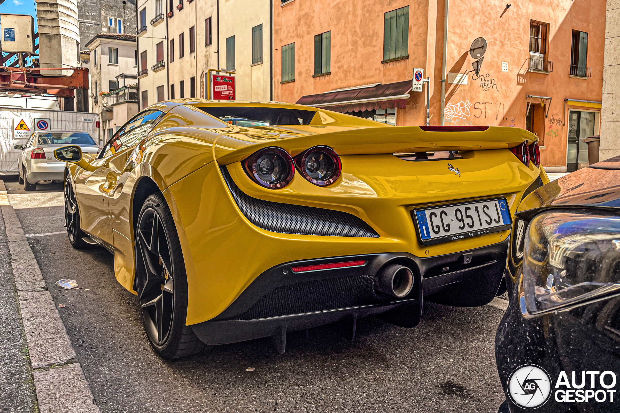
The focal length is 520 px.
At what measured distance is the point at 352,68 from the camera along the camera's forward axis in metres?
17.4

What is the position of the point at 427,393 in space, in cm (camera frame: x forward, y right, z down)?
(207, 46, 74)

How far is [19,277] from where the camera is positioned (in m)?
3.66

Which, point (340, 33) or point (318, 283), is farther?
point (340, 33)

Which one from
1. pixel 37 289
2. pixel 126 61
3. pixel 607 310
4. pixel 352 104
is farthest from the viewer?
pixel 126 61

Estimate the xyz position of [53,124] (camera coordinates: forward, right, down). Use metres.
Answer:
(15.20, -7.44, -2.39)

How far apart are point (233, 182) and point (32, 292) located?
2141mm

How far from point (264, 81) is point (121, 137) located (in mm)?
19206

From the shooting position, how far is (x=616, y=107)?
10.1 metres

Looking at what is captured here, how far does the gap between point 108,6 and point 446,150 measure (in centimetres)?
5852

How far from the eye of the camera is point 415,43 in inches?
594

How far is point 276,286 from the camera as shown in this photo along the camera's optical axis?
1.89 metres

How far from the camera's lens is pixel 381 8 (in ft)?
53.1

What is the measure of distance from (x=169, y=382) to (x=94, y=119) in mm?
15479

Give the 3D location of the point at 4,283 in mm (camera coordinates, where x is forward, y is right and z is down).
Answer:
(3574, -2079, 525)

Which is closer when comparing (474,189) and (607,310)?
(607,310)

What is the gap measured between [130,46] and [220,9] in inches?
971

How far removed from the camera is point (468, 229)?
2270 mm

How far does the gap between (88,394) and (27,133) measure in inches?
574

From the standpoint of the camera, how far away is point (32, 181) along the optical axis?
10680 mm

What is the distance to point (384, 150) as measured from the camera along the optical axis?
2133 mm

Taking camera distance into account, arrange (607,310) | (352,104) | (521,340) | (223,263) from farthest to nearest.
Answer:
(352,104) → (223,263) → (521,340) → (607,310)

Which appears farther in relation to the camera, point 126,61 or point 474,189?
point 126,61
